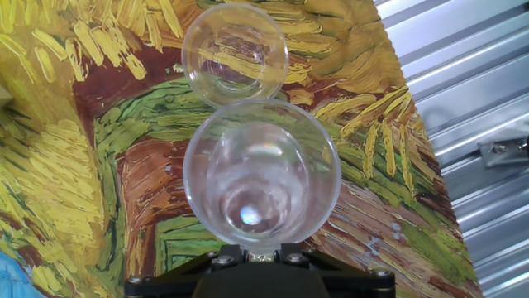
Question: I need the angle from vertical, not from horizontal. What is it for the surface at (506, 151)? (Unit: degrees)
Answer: 61

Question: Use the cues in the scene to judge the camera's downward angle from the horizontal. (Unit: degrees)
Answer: 78

